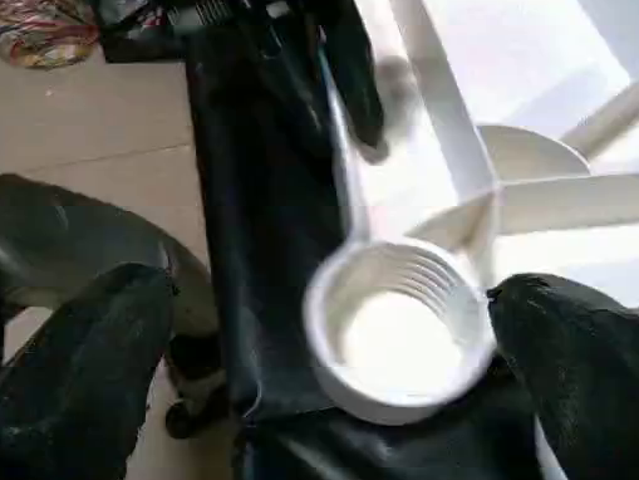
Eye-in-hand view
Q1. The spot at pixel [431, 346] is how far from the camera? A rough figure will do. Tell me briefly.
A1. I'd estimate 15 cm.

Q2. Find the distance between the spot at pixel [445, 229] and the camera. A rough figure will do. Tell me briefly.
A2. It's roughly 17 cm from the lens.

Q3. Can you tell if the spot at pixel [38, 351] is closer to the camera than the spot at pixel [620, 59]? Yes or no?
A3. yes

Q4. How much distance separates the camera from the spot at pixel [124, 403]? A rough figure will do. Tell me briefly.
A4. Roughly 8 cm from the viewpoint.

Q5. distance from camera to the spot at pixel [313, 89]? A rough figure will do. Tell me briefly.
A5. 21 cm.

